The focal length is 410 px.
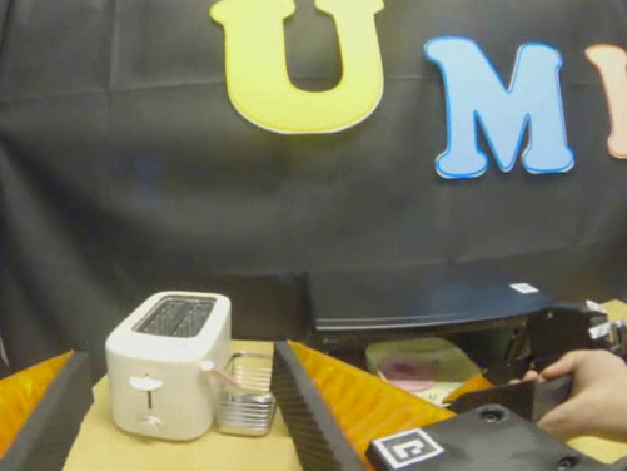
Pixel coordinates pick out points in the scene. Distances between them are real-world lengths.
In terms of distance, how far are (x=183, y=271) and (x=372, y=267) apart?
36.8 centimetres

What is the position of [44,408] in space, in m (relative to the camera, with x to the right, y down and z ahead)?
(-0.071, 0.063, 0.089)

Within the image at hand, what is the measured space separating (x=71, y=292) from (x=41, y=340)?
17.8 cm

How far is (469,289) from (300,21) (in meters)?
0.64

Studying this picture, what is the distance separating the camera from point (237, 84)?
69.9cm

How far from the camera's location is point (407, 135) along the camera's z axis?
75.2 centimetres

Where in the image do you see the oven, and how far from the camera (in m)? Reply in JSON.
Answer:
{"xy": [431, 298], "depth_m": 0.527}

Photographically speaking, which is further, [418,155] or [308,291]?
[418,155]

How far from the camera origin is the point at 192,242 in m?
0.74

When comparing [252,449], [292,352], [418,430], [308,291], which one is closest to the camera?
[418,430]

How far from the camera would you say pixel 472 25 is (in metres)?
0.74

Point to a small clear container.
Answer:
(247, 392)

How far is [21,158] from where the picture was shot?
64.7 centimetres

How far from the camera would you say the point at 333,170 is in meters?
0.75

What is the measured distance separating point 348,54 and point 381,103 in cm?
12.5

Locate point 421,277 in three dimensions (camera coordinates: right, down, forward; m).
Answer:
(0.175, 0.078, 0.622)

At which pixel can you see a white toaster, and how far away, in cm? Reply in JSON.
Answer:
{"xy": [168, 365], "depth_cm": 40.7}

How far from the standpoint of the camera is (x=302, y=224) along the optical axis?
29.81 inches

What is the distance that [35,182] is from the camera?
26.28 inches

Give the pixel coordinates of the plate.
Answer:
(412, 365)
